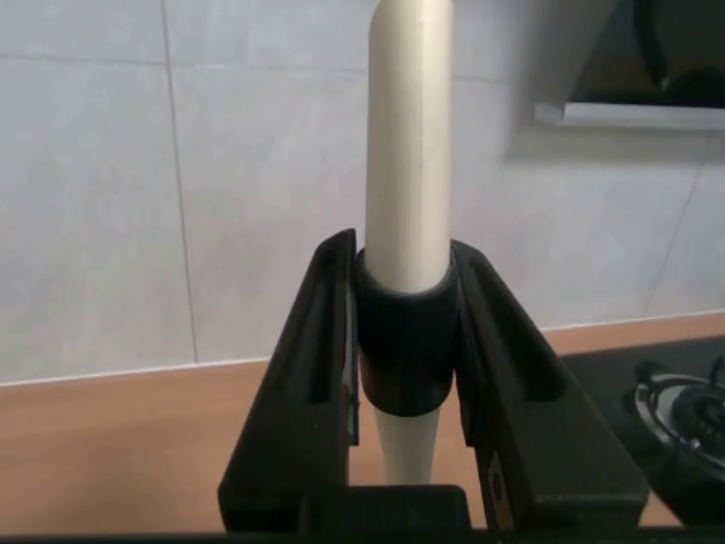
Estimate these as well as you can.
How much distance separates the camera from the spot at (715, 126), in cm?
68.0 centimetres
Let me know how far beyond the spot at (124, 503) the spot at (212, 445) sits along the viewing direction. (in cm)
8.2 centimetres
Find the distance between the spot at (138, 262) and the camera. (in cm)
62.5 centimetres
I want the one farther from the camera, the spot at (219, 127) or the spot at (577, 150).
the spot at (577, 150)
How far away from the viewer does the spot at (573, 97) sit, in cm?
60.6 centimetres
